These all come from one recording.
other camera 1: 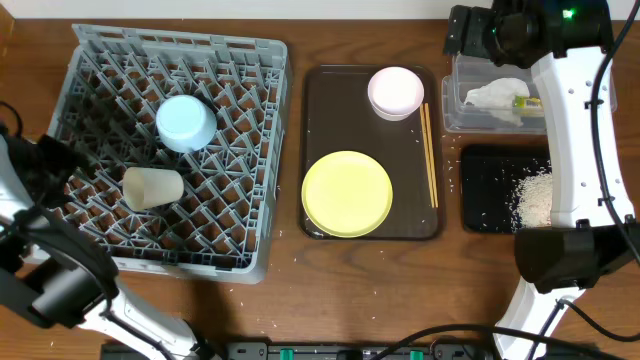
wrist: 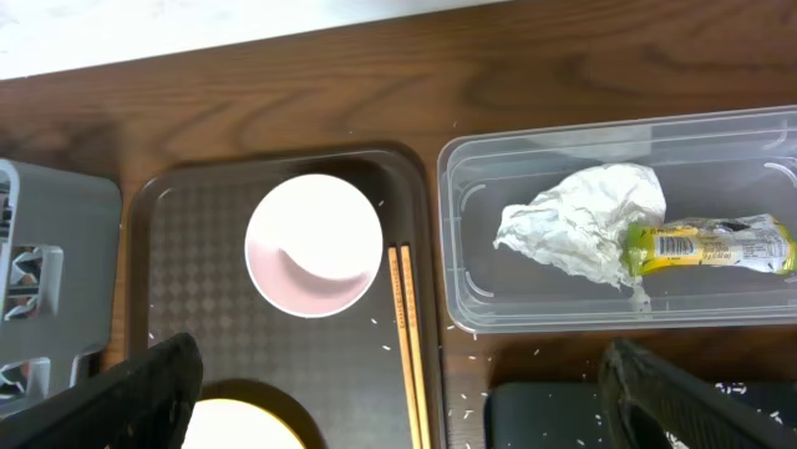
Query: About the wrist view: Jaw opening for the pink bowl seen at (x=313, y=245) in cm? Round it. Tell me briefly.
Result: I'd put it at 12 centimetres.
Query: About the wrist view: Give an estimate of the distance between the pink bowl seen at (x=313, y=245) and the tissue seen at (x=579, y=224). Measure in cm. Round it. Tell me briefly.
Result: About 24 centimetres.
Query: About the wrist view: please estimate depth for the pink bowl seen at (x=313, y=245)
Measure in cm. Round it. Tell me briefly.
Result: I'd say 38 centimetres.
